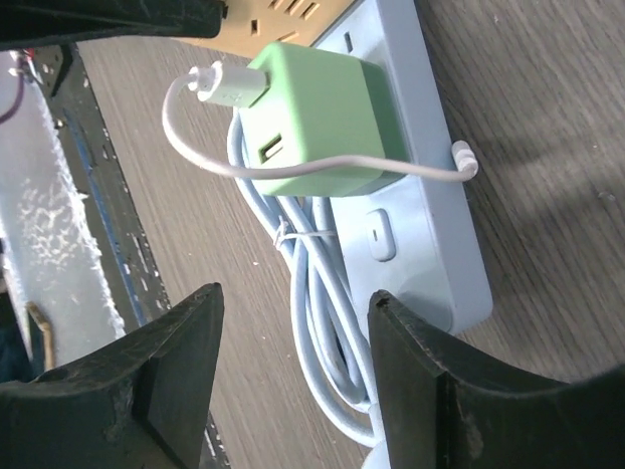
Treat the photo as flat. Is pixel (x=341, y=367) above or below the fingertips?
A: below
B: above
A
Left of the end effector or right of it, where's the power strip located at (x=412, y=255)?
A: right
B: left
A
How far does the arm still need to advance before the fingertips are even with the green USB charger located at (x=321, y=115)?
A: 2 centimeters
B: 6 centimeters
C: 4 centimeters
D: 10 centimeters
A
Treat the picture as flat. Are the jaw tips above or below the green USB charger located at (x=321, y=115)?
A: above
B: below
B
